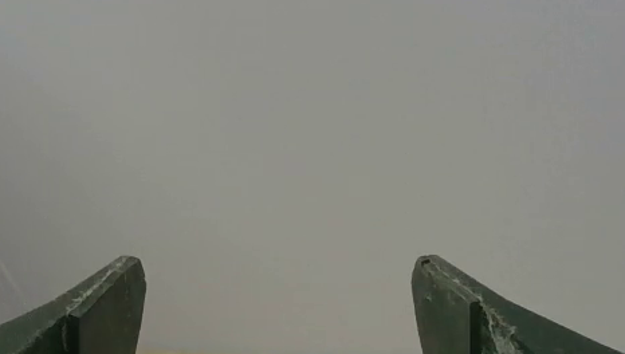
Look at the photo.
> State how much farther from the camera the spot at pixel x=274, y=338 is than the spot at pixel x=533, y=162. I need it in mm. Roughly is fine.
255 mm
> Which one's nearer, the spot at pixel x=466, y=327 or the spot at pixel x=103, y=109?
the spot at pixel x=466, y=327
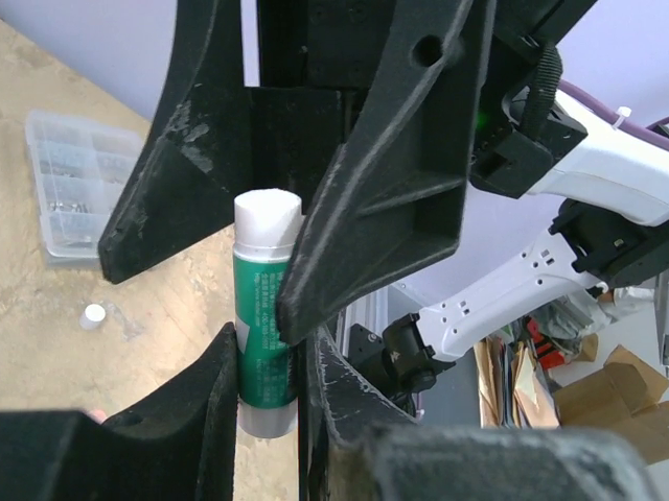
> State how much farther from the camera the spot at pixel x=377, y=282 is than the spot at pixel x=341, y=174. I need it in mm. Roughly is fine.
21 mm
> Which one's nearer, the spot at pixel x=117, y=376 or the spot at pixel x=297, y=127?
the spot at pixel x=297, y=127
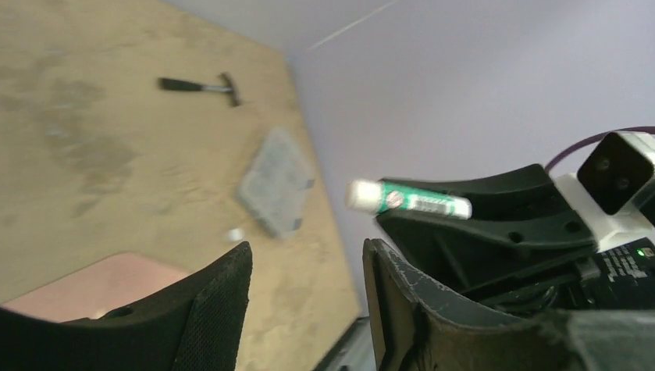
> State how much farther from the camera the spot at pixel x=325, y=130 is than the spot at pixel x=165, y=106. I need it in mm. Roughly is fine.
396 mm
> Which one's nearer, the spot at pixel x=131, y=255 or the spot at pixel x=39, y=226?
the spot at pixel x=39, y=226
